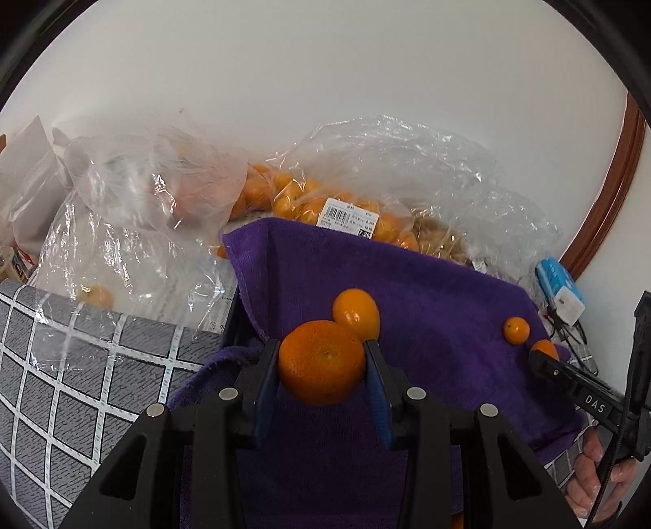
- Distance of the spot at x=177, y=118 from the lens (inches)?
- 9.7 in
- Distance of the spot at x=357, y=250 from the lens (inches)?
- 8.2 in
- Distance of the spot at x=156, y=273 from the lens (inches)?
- 5.8 in
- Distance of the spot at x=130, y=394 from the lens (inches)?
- 4.0 in
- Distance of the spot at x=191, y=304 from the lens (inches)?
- 5.8 in
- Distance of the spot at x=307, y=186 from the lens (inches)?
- 10.0 in
